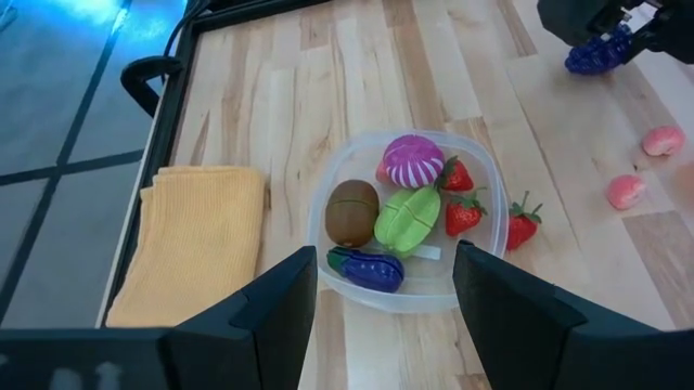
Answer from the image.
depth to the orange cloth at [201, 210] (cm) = 38.4
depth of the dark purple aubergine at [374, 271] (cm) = 30.1
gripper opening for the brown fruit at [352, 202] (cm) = 4.8
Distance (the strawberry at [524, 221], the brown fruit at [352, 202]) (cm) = 15.0
